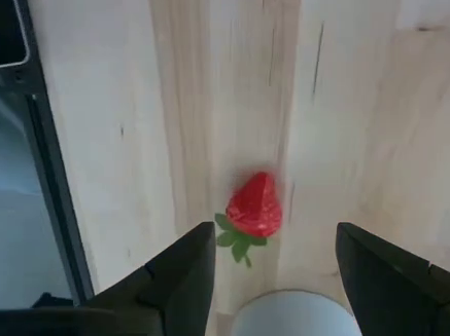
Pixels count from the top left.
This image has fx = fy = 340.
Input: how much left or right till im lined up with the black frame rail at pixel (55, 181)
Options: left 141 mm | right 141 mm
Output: left 141 mm
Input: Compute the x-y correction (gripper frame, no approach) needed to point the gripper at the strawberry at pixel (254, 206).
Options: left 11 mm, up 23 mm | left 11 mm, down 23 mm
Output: left 11 mm, down 23 mm
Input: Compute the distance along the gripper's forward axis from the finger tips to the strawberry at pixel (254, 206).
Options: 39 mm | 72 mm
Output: 72 mm
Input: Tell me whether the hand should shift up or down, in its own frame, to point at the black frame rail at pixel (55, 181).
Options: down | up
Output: down
